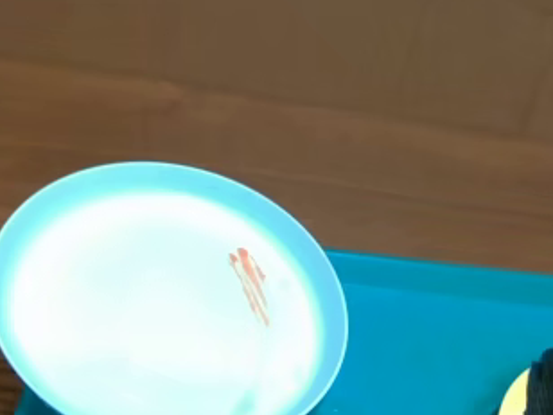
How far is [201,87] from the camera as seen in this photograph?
1.964ft

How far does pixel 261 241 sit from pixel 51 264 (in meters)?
0.123

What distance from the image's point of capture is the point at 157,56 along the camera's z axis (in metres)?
0.584

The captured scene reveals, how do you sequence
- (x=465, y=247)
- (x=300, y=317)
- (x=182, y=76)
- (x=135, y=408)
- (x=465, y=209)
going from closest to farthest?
(x=135, y=408) < (x=300, y=317) < (x=465, y=247) < (x=465, y=209) < (x=182, y=76)

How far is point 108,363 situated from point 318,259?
13.0 centimetres

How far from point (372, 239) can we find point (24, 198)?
0.246m

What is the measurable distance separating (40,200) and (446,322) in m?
0.249

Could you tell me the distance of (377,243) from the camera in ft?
1.399

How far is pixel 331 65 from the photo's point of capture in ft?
1.956

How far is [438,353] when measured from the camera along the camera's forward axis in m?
0.344

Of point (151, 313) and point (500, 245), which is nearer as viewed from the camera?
point (151, 313)

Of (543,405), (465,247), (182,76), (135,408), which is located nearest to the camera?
(543,405)

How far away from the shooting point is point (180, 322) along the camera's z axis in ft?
1.030

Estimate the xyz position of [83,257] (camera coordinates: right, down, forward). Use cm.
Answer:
(-10.8, 2.8, 32.1)

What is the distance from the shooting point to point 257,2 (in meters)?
0.558

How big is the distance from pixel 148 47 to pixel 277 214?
11.89 inches

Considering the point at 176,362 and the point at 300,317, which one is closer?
the point at 176,362

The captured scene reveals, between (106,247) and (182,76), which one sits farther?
(182,76)

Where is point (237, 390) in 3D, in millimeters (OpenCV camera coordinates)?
(-19, 89, 290)

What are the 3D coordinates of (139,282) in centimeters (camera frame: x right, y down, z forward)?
(-7.7, 4.2, 32.5)

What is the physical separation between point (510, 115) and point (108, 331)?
505 mm

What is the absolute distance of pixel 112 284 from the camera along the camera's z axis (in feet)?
1.042

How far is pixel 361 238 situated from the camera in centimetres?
42.7
